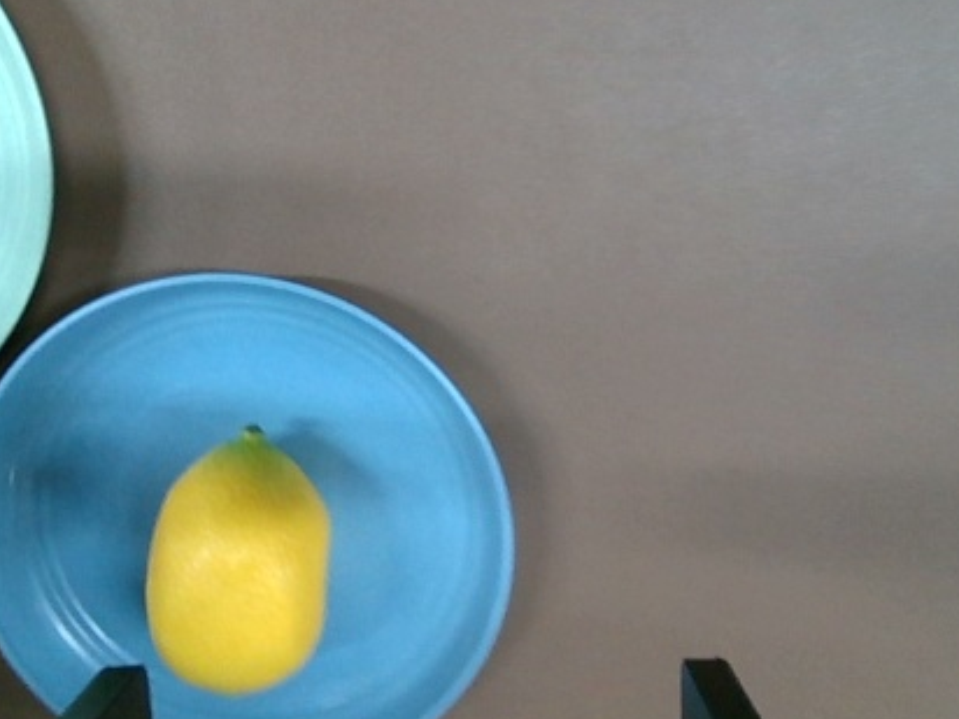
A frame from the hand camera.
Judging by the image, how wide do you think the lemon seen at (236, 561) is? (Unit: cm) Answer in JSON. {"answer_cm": 5.7}
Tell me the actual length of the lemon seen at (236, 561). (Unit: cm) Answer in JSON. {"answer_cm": 8.9}
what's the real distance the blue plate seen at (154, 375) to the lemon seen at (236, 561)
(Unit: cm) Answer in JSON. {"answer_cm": 8.2}
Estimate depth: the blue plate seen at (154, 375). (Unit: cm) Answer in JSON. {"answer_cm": 32.5}
